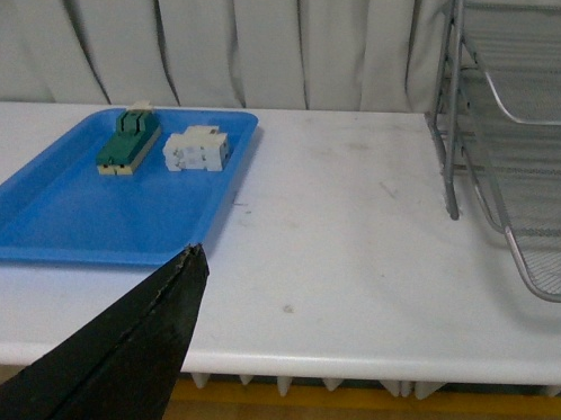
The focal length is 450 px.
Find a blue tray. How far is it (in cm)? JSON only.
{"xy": [56, 212], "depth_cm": 52.7}
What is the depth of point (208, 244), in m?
0.482
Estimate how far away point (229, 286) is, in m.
0.433
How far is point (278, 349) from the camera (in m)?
0.375
